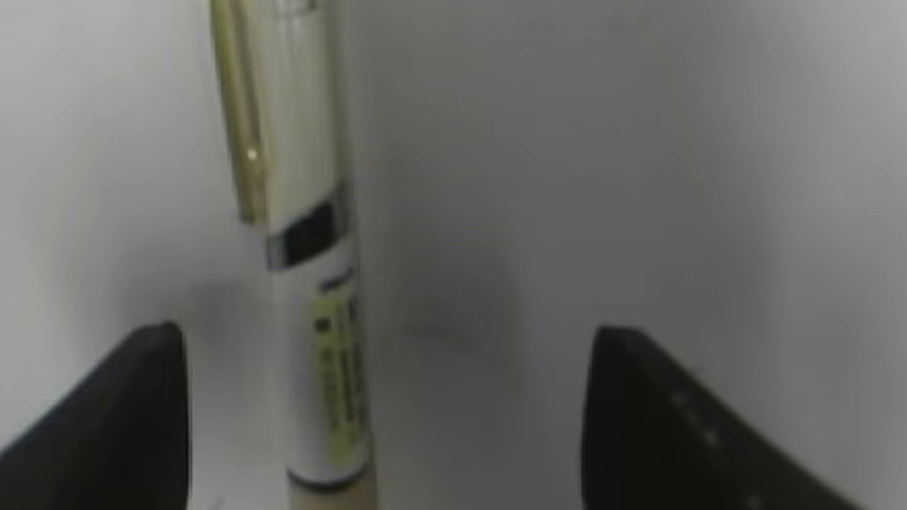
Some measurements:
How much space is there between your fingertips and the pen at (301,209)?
Close to 2.5 centimetres.
